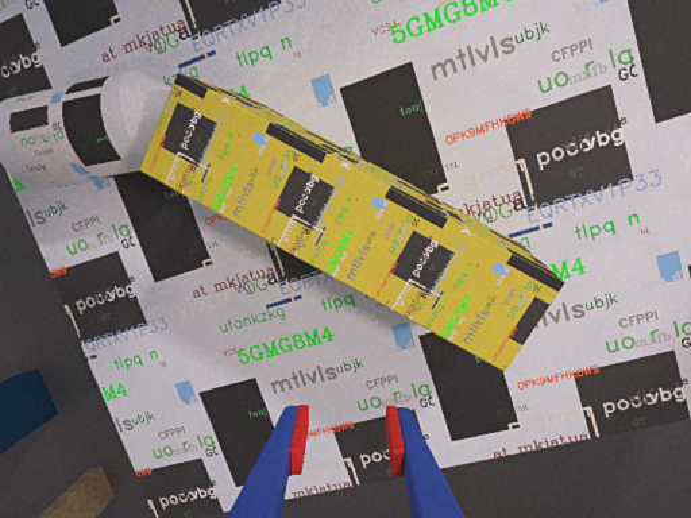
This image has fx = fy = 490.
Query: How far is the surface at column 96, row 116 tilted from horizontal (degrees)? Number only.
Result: 5
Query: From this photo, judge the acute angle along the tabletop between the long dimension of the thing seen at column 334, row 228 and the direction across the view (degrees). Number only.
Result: 28
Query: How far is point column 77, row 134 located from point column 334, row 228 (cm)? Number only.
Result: 18.6
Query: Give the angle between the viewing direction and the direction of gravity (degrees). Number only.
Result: 14
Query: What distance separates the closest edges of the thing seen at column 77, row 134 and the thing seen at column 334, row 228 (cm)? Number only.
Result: 0.4
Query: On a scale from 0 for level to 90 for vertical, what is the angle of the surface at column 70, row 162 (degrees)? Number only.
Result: 39
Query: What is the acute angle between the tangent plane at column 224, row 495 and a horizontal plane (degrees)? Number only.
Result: 0
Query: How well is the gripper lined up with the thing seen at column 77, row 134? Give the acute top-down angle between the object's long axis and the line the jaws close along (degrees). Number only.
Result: 10
